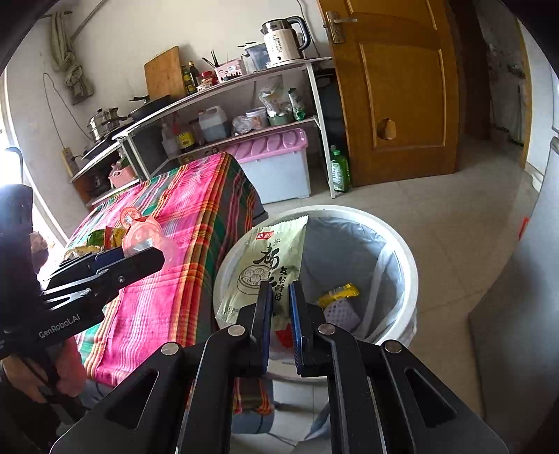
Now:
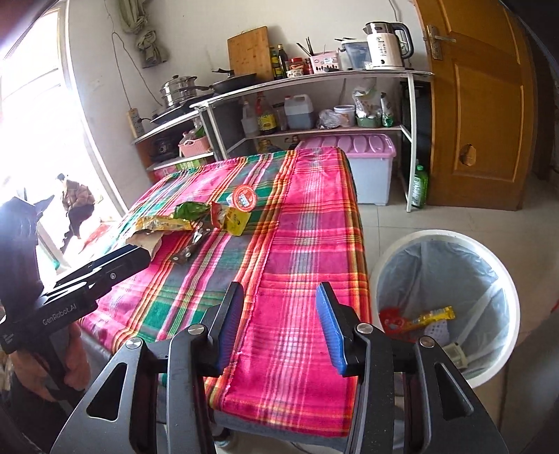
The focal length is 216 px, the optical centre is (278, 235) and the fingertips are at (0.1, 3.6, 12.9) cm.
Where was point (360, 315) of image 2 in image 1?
[182, 299]
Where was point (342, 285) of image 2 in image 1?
[175, 275]
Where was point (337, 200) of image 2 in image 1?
[198, 203]
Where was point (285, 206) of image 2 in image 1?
[159, 218]
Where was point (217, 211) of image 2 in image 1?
[109, 234]
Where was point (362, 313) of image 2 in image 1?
[182, 297]
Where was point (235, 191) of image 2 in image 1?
[122, 214]
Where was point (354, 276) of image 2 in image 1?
[186, 267]
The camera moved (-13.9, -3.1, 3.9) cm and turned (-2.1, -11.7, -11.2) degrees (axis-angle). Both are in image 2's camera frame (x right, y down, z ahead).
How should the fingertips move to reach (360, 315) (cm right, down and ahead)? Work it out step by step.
In image 1: (182, 299)
Lens distortion: too large to triangulate
Depth ≈ 17.5 cm
Right of the camera ≈ 7.4 cm
Down from the camera ≈ 7.2 cm
Offset = (right, down, depth) - fingertips = (7.4, 7.2, 17.5) - (0.1, 3.6, 12.9) = (7.3, 3.6, 4.6) cm
Between the fingers? no
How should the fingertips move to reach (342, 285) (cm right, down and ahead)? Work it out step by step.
In image 1: (175, 275)
Lens distortion: too large to triangulate
Depth ≈ 20.5 cm
Right of the camera ≈ 6.4 cm
Down from the camera ≈ 5.0 cm
Offset = (right, down, depth) - fingertips = (6.4, 5.0, 20.5) - (0.1, 3.6, 12.9) = (6.3, 1.4, 7.6) cm
Between the fingers? no
